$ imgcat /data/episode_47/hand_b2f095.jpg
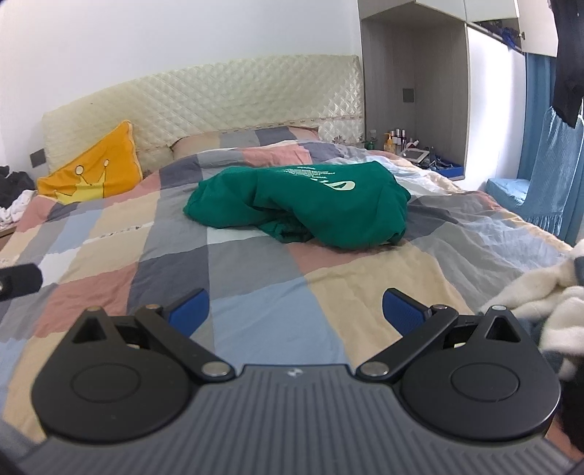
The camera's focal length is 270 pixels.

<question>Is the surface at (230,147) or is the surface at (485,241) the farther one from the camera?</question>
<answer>surface at (230,147)</answer>
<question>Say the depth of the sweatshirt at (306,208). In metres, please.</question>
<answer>0.541</answer>
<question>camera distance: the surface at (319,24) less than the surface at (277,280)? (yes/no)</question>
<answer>No.</answer>
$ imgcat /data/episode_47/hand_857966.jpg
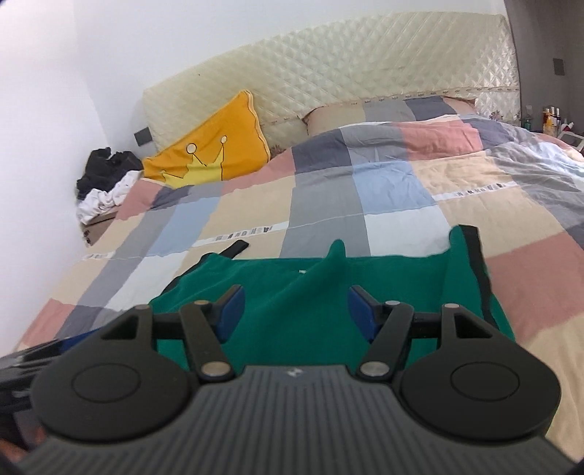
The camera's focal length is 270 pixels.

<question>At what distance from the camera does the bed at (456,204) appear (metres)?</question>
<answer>0.515</answer>
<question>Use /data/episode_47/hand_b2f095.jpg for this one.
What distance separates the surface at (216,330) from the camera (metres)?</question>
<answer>0.347</answer>
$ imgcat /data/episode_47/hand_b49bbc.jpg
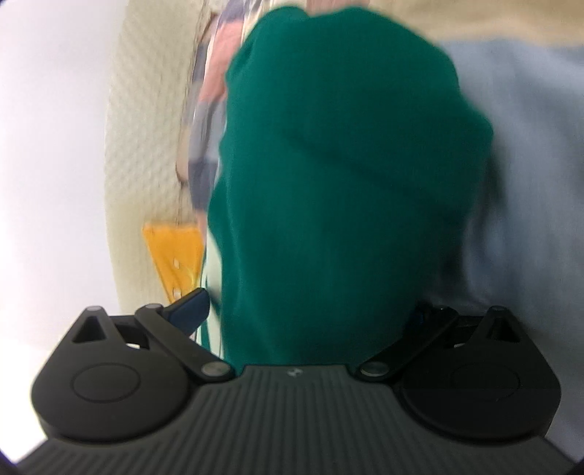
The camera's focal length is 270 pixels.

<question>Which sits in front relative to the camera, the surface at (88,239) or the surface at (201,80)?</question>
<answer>surface at (201,80)</answer>
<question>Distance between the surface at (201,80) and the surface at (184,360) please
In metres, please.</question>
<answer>0.960</answer>
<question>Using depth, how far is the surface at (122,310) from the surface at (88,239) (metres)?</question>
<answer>0.438</answer>
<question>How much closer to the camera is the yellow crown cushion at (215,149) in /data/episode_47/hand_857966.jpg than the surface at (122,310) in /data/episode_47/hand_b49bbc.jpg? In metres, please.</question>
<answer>0.202</answer>
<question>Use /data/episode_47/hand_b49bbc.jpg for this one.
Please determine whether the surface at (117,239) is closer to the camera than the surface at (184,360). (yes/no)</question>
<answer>No.</answer>
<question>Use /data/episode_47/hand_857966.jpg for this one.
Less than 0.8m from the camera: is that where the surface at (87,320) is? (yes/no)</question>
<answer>Yes.</answer>
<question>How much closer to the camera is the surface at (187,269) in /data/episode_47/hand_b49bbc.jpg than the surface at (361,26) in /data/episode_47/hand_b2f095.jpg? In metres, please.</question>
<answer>0.169</answer>
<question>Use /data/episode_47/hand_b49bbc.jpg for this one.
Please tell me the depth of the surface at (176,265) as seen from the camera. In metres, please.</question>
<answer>1.060</answer>
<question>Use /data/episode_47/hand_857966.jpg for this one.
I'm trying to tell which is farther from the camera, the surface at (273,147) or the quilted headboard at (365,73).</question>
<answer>surface at (273,147)</answer>
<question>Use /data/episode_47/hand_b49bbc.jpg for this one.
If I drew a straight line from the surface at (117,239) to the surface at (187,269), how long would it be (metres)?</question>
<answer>0.440</answer>
